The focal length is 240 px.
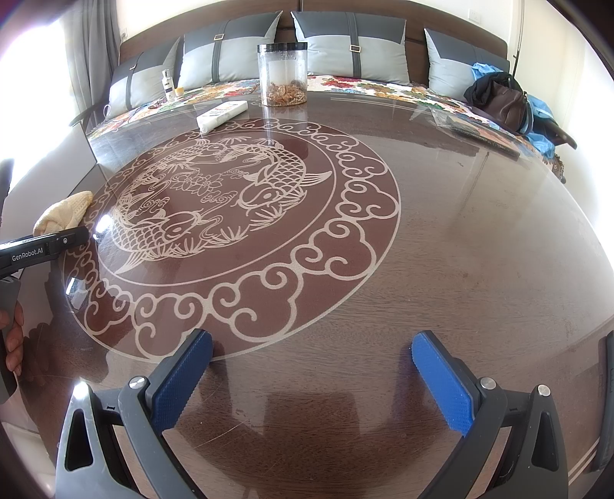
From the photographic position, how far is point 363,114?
309mm

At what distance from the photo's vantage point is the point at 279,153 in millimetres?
225

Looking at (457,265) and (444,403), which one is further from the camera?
(457,265)

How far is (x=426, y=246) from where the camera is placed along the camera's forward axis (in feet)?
0.50

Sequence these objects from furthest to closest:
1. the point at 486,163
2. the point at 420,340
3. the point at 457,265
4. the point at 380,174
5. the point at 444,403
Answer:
the point at 486,163 → the point at 380,174 → the point at 457,265 → the point at 420,340 → the point at 444,403

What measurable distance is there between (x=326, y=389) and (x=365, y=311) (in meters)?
0.05

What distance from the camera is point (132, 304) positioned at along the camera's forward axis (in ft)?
0.40

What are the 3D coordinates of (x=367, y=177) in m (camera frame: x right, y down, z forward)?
(0.050, -0.078, 0.198)

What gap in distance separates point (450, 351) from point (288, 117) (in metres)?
0.34

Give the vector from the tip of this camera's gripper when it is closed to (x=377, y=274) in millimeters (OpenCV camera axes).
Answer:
(39, -30, 9)

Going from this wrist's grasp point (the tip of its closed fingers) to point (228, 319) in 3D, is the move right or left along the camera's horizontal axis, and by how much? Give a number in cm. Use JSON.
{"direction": "left", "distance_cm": 4.6}

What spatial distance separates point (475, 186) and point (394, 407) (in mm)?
235

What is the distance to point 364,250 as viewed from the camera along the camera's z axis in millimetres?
149

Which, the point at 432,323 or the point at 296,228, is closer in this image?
the point at 432,323

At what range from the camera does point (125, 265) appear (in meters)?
0.14

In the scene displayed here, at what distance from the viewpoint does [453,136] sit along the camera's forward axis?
0.29 m

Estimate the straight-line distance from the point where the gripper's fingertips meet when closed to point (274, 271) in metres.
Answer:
0.04

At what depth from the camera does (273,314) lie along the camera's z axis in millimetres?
123

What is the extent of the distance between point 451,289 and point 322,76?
1109 millimetres

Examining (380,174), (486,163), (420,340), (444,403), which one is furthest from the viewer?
(486,163)

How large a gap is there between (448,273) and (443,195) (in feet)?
0.30

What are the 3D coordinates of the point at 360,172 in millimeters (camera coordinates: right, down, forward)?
(45, -83, 202)

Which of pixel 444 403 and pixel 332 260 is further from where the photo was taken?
pixel 332 260

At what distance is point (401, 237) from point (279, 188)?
0.10 m

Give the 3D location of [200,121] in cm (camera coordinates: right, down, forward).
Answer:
(-16.3, -20.9, 27.3)

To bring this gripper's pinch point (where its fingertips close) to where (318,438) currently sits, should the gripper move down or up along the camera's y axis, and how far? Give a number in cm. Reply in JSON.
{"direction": "down", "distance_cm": 4.3}

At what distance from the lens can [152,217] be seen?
0.17 metres
